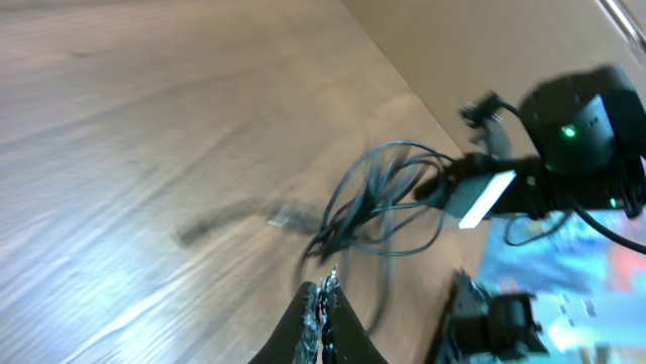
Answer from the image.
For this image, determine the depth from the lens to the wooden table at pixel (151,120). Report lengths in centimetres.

roughly 44.1cm

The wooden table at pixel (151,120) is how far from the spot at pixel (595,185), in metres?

roughly 0.496m

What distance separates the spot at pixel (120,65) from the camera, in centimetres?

roughly 44.9cm

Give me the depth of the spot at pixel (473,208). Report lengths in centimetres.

roughly 32.4cm

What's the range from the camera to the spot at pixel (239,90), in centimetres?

roughly 55.8cm

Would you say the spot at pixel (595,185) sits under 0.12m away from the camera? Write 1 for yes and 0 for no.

0

